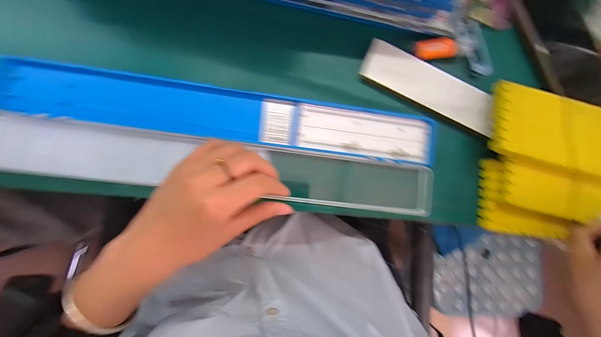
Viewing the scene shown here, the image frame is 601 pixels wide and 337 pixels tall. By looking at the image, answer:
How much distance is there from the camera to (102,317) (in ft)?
0.727

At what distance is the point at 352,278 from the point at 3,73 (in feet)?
1.344

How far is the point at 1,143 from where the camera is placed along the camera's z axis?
0.816 feet

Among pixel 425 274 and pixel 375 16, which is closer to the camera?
pixel 375 16

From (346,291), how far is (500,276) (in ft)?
1.525

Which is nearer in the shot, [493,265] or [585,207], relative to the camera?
[585,207]

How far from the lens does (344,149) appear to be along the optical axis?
287 millimetres

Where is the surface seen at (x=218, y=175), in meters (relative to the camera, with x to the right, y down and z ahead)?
(-0.066, 0.005, 0.213)

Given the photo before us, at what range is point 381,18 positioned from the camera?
0.304 m

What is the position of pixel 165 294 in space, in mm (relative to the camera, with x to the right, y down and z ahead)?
(-175, 163, 342)

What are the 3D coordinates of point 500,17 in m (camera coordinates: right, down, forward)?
(0.240, -0.183, 0.318)

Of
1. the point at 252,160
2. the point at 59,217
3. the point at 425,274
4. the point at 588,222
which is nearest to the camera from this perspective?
the point at 252,160

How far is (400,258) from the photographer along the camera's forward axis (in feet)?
1.471

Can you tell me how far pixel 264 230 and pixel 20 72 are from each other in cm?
30.0

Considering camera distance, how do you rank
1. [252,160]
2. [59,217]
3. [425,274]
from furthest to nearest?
[59,217], [425,274], [252,160]

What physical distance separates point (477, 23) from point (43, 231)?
860 mm

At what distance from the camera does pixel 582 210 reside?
28.2cm

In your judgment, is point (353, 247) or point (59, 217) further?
point (59, 217)

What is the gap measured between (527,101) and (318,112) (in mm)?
253

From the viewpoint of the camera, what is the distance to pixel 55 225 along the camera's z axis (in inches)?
22.54

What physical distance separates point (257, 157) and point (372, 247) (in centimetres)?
18.7

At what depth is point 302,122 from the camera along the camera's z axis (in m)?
0.288

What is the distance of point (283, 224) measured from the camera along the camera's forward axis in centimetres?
35.0
